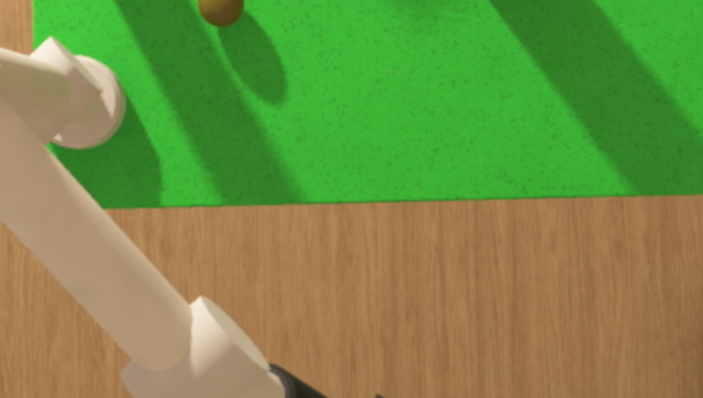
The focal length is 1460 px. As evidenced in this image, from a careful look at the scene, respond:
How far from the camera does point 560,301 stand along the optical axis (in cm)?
223.3

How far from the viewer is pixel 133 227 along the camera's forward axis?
7.395ft

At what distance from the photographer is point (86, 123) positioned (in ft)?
4.313

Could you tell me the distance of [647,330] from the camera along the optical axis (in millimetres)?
2228

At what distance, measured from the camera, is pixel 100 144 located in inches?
53.08

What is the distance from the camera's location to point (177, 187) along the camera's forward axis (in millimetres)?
1351

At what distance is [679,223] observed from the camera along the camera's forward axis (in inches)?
87.71

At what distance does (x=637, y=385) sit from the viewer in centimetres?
222.8

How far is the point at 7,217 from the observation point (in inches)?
33.78
